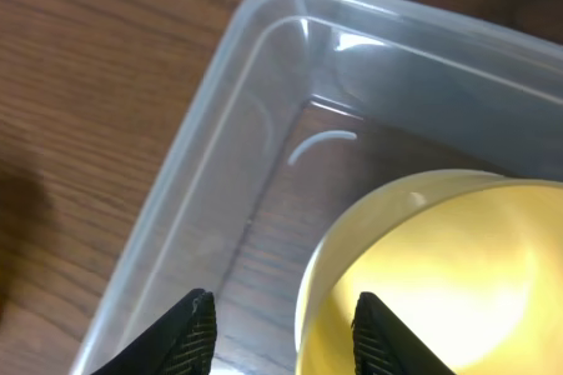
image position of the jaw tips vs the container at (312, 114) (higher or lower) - Lower
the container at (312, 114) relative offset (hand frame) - Right by 0.7 inches / up by 0.4 inches / forward by 5.6 inches
